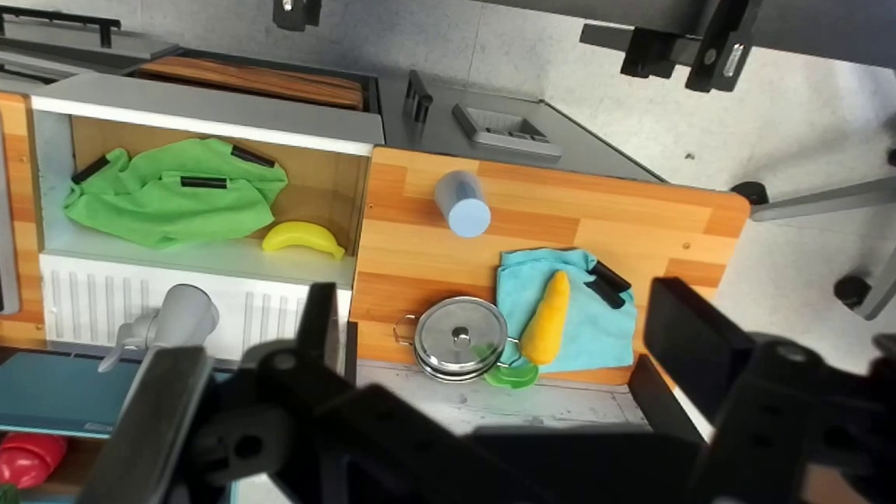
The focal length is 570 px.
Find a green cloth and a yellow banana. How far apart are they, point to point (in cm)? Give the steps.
Green cloth: at (157, 203), depth ≈ 64.3 cm
Yellow banana: at (300, 236), depth ≈ 66.6 cm
Offset across the image ≈ 16.1 cm
Depth offset = 66.6 - 64.3 = 2.3 cm
Total distance = √(offset across the image² + depth offset²) = √(16.1² + 2.3²) = 16.3 cm
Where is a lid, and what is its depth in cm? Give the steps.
Pixel: (455, 323)
Opposite edges: (413, 339), (506, 339)
Apparent span = 506 - 413 = 93 px
Real span ≈ 10.1 cm
Depth = focal length · real span / apparent span = 570 · 10.1 / 93 = 61.9 cm
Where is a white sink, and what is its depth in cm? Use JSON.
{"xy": [211, 127], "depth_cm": 56.6}
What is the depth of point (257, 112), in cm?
62.5
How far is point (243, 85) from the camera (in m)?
0.801
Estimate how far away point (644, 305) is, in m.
0.628
